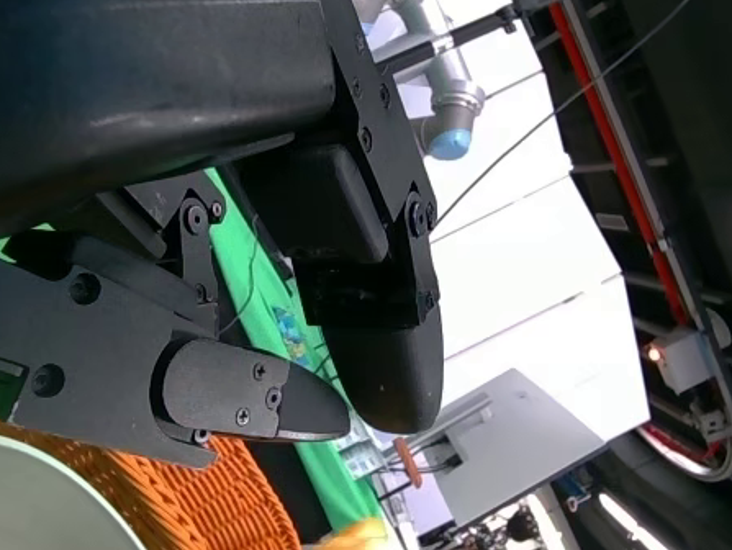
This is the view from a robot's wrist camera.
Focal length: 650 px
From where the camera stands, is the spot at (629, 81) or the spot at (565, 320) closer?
the spot at (565, 320)
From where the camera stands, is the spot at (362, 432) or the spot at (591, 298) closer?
the spot at (362, 432)
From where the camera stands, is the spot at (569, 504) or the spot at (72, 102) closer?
the spot at (72, 102)
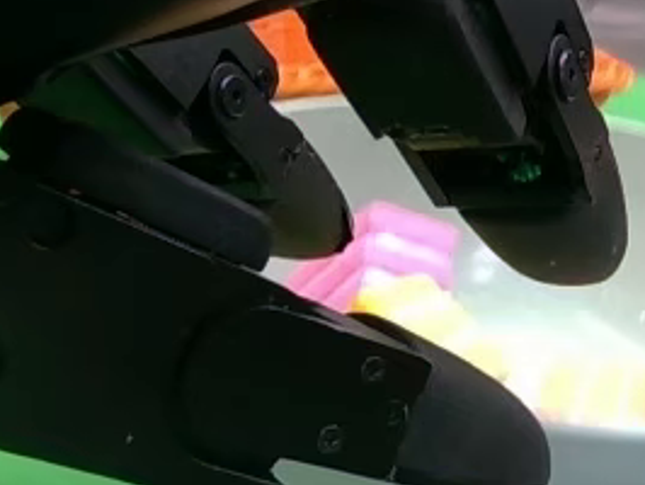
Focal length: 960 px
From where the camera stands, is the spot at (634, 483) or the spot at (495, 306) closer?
the spot at (634, 483)
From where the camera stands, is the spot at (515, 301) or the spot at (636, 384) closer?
the spot at (636, 384)
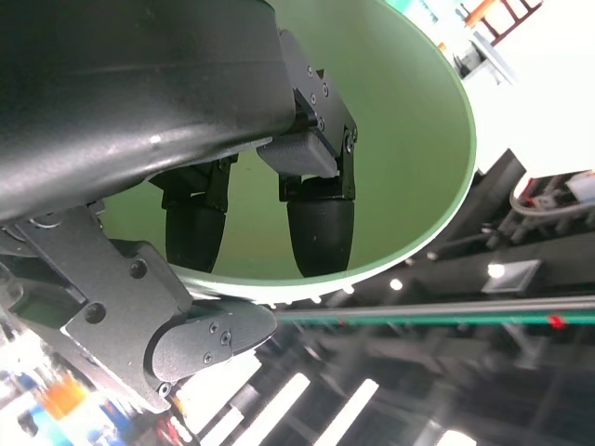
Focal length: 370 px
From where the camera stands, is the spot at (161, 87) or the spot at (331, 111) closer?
the spot at (161, 87)
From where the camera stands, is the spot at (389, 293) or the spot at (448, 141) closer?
the spot at (448, 141)
